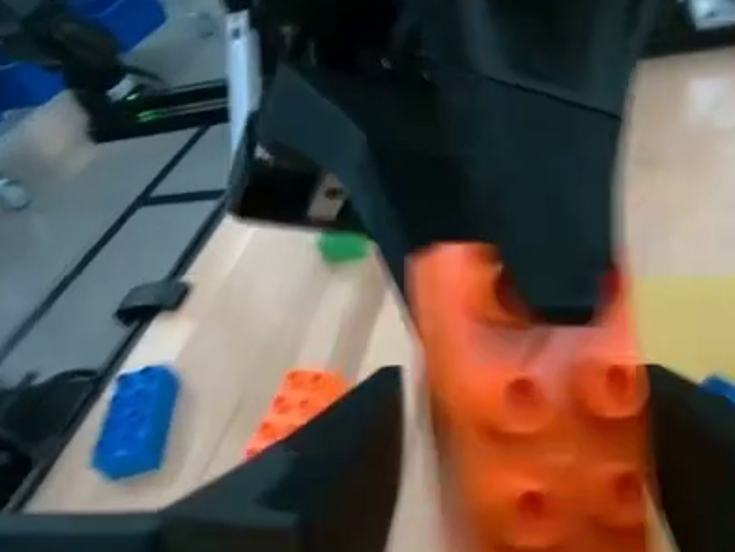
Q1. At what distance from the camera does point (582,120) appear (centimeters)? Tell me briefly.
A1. Somewhere near 8.9 cm.

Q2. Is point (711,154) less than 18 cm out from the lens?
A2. no

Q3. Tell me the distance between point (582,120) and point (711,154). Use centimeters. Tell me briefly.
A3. Roughly 34.9 cm in a straight line.

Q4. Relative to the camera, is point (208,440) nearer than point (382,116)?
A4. no

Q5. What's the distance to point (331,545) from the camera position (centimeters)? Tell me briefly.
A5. Somewhere near 6.7 cm.

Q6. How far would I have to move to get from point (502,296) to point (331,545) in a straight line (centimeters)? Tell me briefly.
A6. Roughly 3.9 cm in a straight line.

